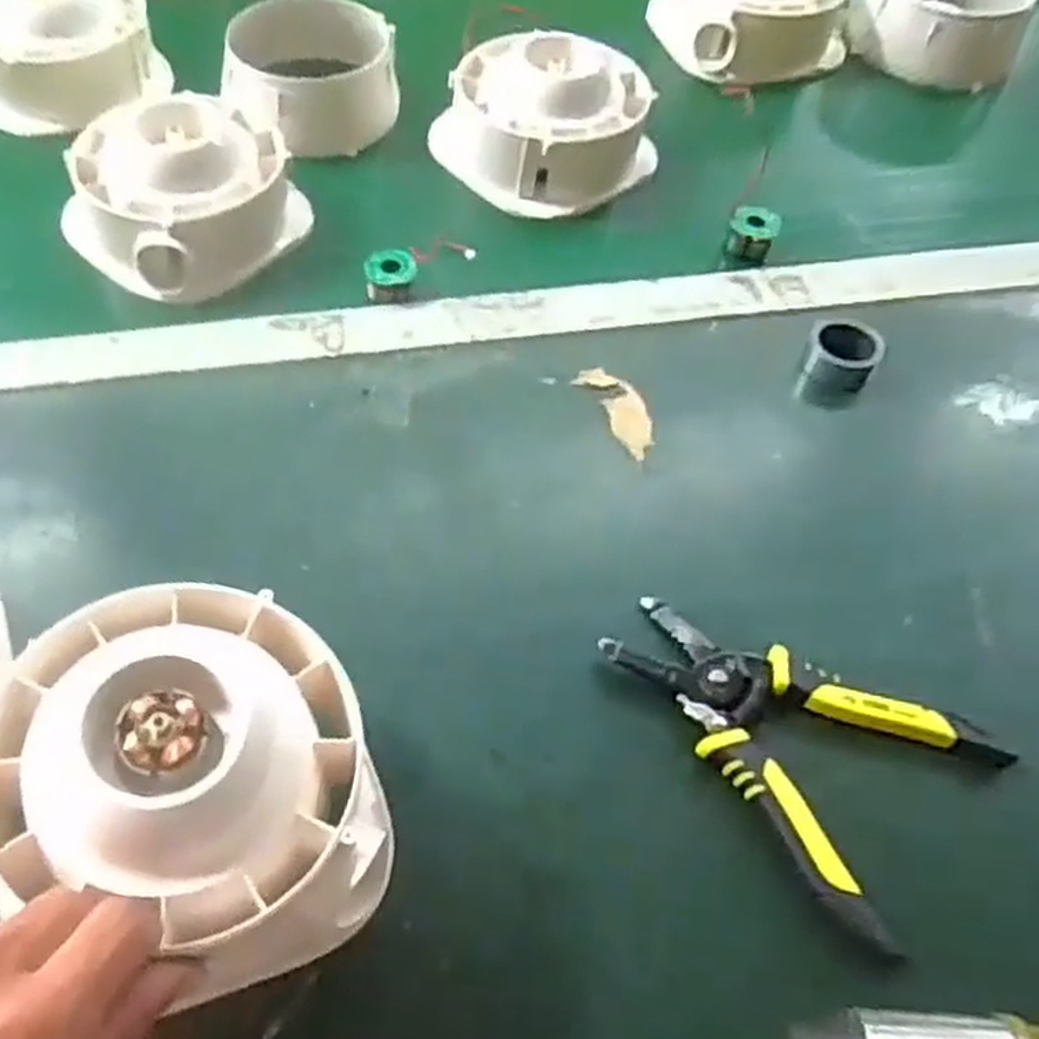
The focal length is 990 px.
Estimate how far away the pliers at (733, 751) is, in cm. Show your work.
Edges: (643, 597), (900, 957)
Physical span across the view ≈ 18.9 cm
Apparent span = √((900 - 643)² + (957 - 597)²) = 442 px
Distance from the camera = focal length · physical span / apparent span = 990 · 18.9 / 442 = 42.3 cm
